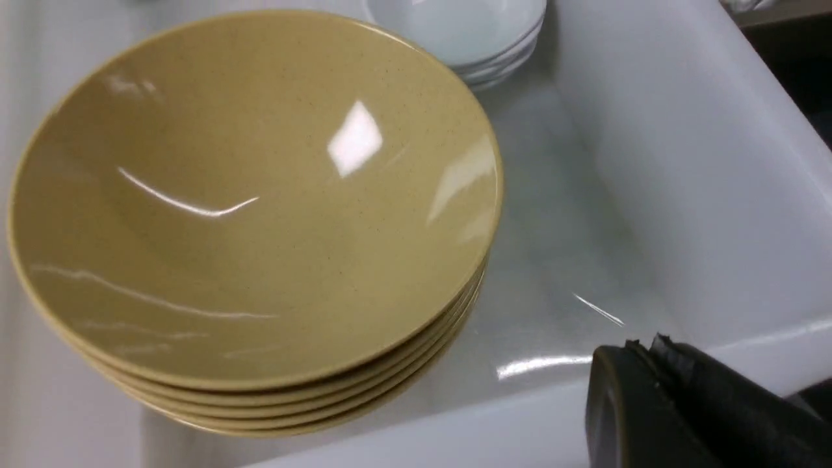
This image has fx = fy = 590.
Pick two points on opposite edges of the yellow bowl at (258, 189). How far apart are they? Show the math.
True span ≈ 21.6 cm
Opposite edges: (8, 237), (500, 164)
Span in the image = √((500 − 8)² + (237 − 164)²) = 497 px
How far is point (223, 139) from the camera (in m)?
0.341
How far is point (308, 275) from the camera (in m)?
0.335
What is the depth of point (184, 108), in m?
0.325
